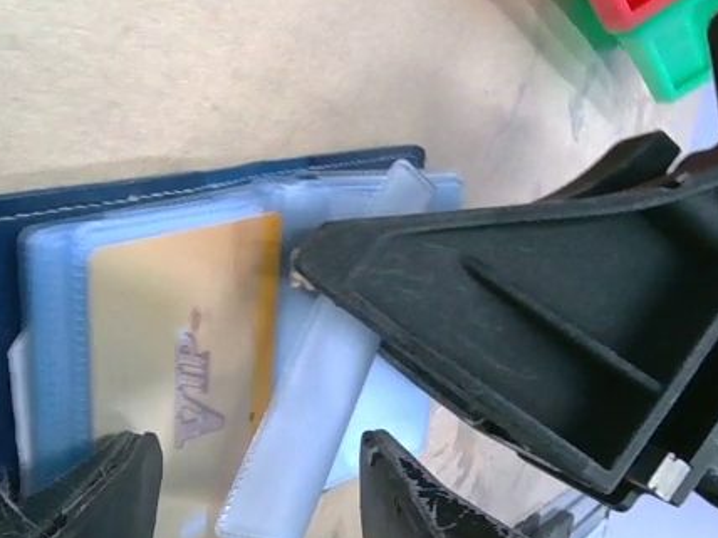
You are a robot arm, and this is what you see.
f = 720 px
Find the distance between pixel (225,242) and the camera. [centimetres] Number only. 15.6
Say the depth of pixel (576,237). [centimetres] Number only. 16.4
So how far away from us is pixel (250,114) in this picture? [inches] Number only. 6.8
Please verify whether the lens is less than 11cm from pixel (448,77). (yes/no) no
